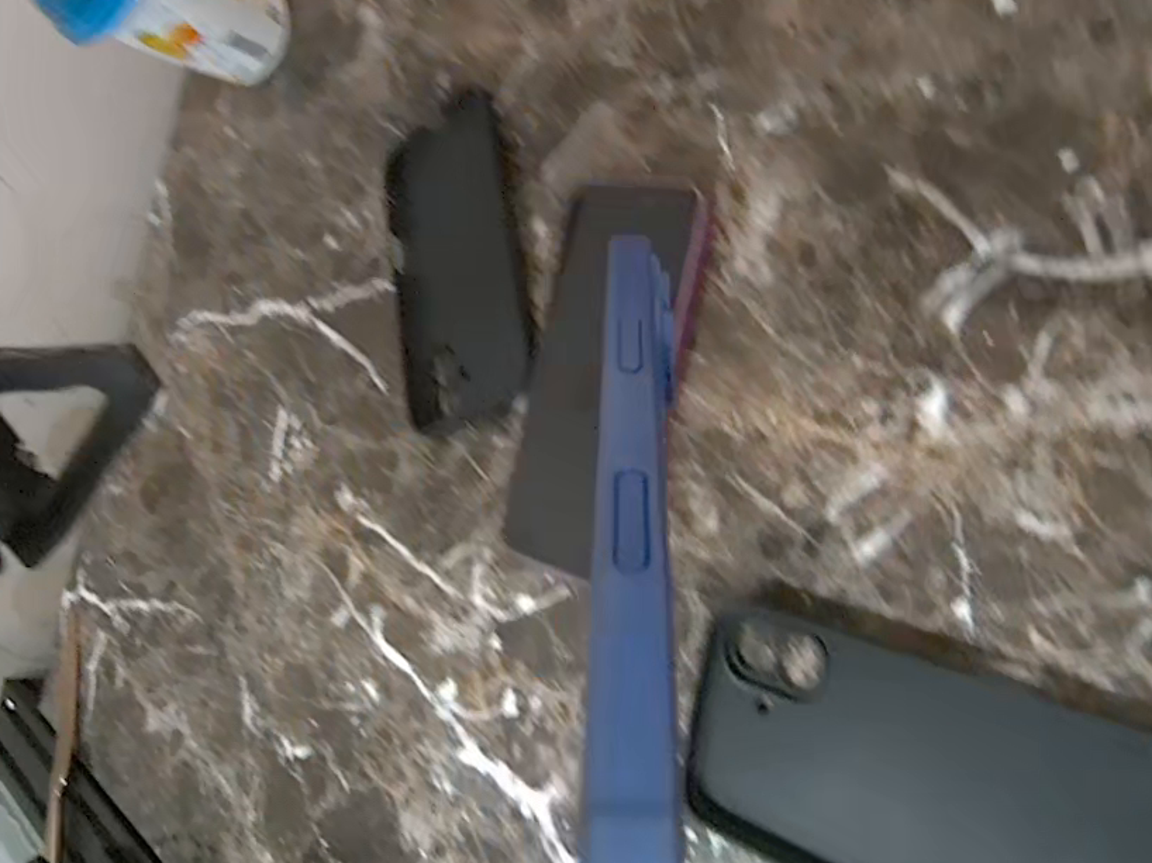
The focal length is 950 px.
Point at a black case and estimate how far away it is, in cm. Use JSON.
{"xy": [451, 192], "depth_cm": 45.0}
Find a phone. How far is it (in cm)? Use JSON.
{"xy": [976, 808], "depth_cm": 27.0}
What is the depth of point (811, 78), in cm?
33.4
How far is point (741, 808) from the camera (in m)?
0.319
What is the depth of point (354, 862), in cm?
44.2
